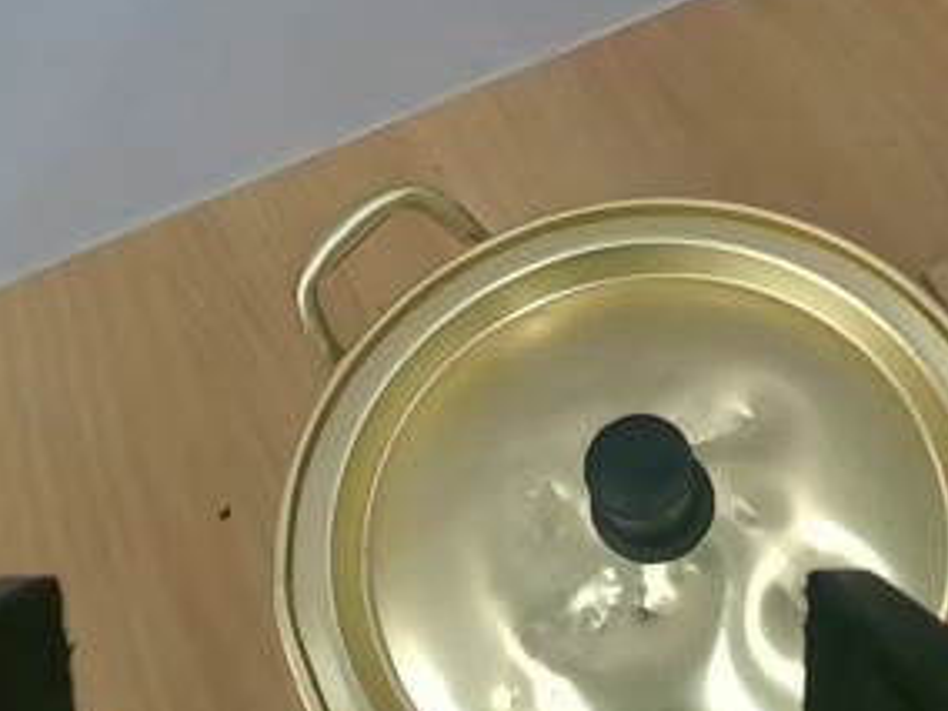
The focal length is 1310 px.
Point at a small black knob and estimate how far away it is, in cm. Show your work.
Location: (649, 482)
Edge pixels: (588, 500), (709, 476)
Apparent span = √((709 - 588)² + (500 - 476)²) = 123 px
True span ≈ 2.6 cm
Depth = focal length · true span / apparent span = 1310 · 2.6 / 123 = 27.7 cm
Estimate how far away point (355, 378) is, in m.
0.319
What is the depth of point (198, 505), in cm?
39.2
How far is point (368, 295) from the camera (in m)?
0.423
